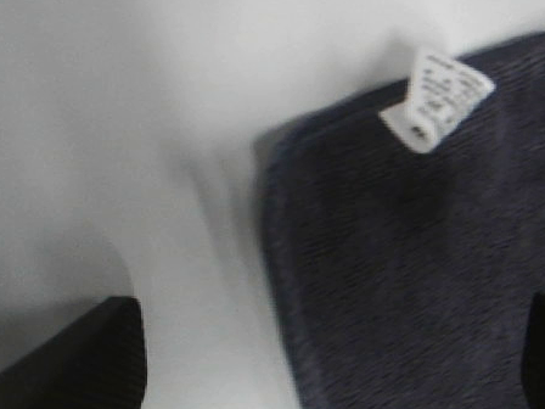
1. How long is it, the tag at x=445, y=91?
roughly 2.3 cm
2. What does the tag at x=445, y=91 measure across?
roughly 1.5 cm
